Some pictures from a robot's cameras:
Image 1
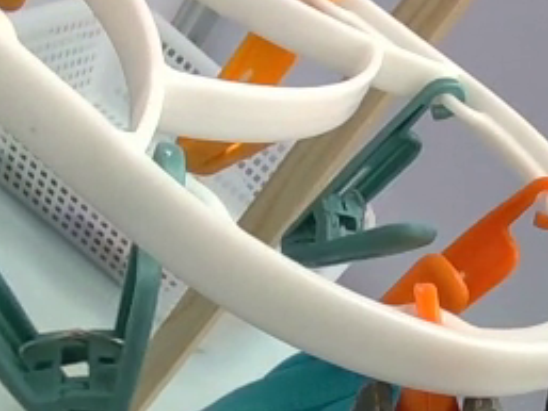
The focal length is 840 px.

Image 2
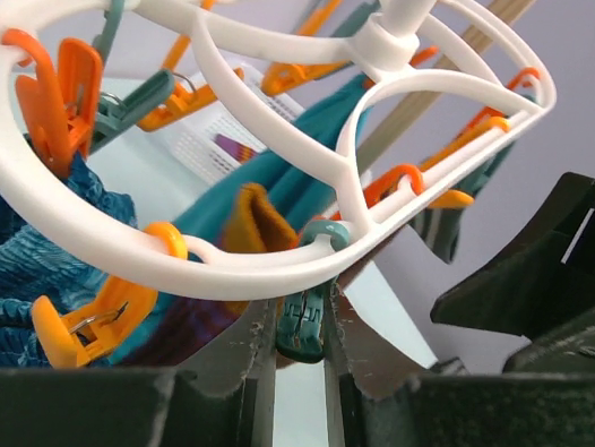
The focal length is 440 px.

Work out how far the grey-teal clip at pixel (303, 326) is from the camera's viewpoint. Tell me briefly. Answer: 13 centimeters.
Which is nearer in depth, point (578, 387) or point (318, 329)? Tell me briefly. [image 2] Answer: It's point (578, 387).
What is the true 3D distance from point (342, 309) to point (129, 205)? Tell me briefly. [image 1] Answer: 3 centimeters
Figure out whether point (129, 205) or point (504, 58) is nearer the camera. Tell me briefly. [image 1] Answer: Point (129, 205) is closer.
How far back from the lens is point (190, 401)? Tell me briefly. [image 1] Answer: 69 centimeters from the camera.
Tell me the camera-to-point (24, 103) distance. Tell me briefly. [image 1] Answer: Point (24, 103) sits about 12 centimeters away.
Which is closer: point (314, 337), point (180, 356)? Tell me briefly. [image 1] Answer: Point (314, 337) is closest.
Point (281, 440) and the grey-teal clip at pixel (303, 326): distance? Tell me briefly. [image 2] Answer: That's roughly 48 centimeters.
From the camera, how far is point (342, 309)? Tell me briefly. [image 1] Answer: It's about 12 centimeters away.
